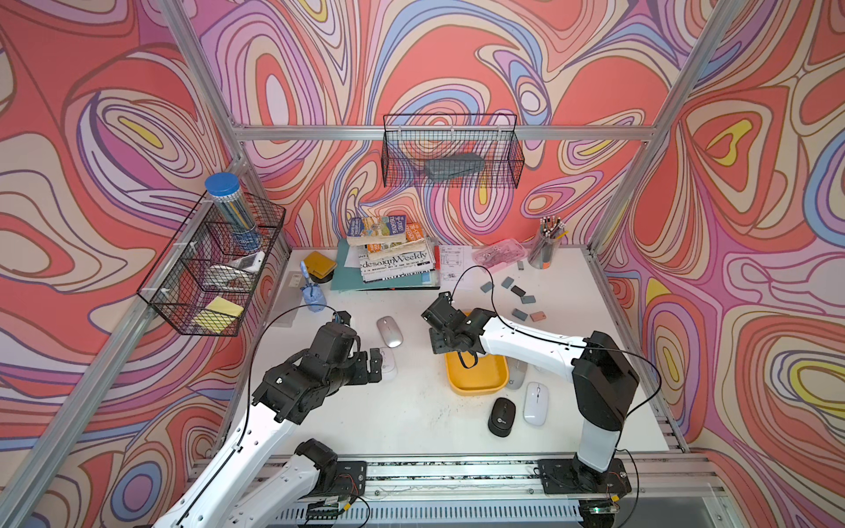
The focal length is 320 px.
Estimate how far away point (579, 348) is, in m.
0.494
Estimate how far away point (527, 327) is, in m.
0.572
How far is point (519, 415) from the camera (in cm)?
84.0
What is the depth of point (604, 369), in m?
0.523
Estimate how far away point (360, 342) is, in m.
0.574
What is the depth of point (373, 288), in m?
1.093
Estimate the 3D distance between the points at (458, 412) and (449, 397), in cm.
4.5
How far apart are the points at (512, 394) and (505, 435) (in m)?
0.112
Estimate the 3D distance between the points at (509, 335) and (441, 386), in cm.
38.7
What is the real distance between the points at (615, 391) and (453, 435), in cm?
44.7
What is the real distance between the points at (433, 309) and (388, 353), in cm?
32.4
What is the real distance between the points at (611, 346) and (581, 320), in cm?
57.0
